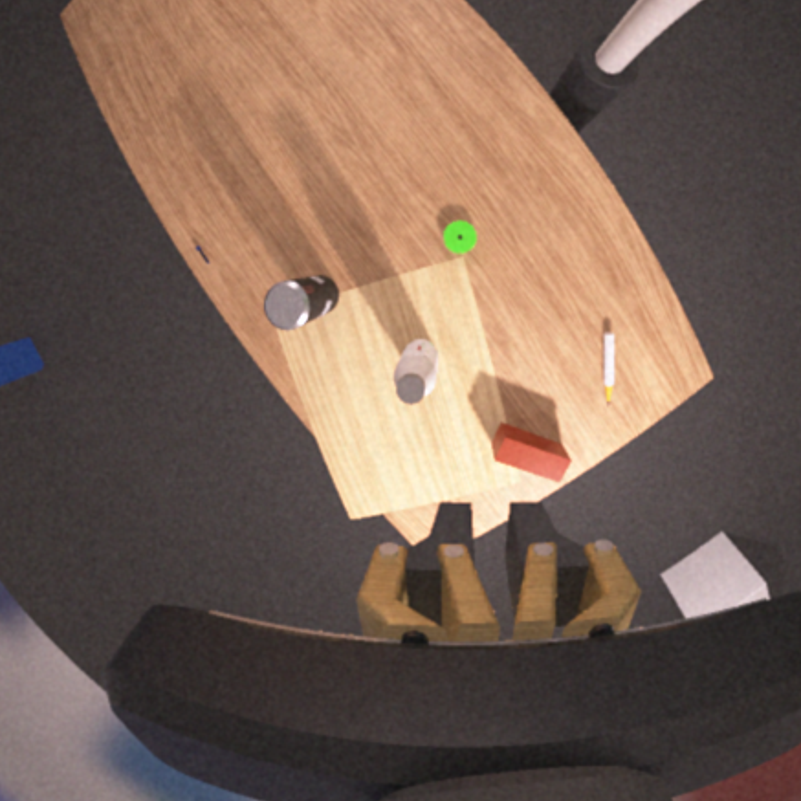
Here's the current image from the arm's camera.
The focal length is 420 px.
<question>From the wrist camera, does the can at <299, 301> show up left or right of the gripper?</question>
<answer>Left.</answer>
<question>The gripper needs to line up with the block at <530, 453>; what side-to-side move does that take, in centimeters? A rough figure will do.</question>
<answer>Right: 9 cm.</answer>
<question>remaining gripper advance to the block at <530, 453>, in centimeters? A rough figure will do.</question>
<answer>40 cm.</answer>
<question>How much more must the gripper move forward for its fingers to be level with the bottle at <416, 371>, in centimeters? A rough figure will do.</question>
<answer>32 cm.</answer>
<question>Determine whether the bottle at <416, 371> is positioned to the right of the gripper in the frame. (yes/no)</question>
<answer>No.</answer>
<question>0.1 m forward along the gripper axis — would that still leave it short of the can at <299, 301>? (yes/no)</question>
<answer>Yes.</answer>
